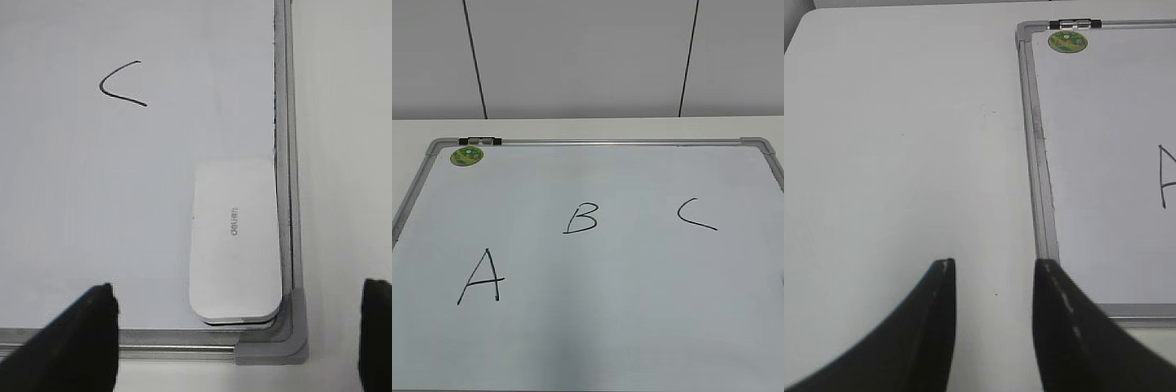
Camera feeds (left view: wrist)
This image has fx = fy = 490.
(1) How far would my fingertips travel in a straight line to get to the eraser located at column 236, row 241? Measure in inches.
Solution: 9.1 inches.
